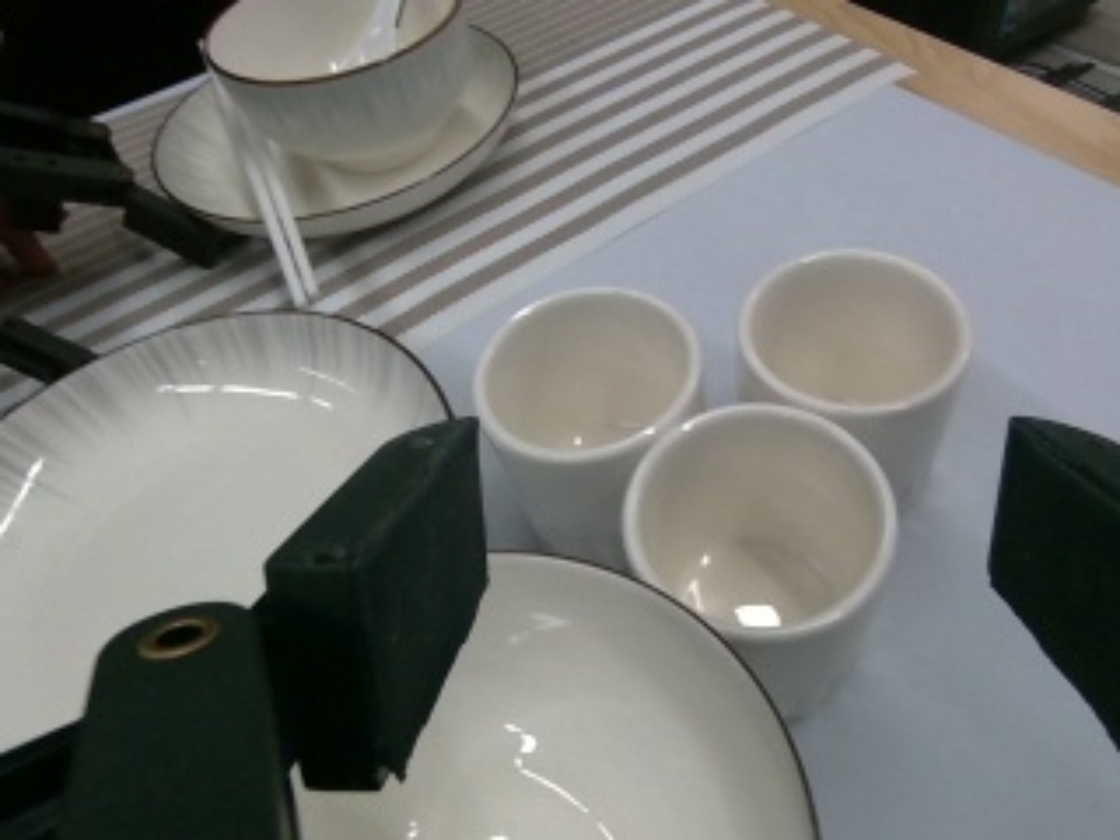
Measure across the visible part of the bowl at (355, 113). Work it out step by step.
Real size ≈ 9.8 cm
Opposite edges: (225, 85), (463, 85)
Apparent size = 463 - 225 = 238 px
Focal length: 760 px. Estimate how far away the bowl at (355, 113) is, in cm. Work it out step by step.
Distance = focal length · real size / apparent size = 760 · 9.8 / 238 = 31.3 cm
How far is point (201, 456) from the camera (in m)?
0.272
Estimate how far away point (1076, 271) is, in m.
0.310
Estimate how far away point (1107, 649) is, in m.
0.078
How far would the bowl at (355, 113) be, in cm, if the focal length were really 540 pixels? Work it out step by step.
Distance = focal length · real size / apparent size = 540 · 9.8 / 238 = 22.2 cm
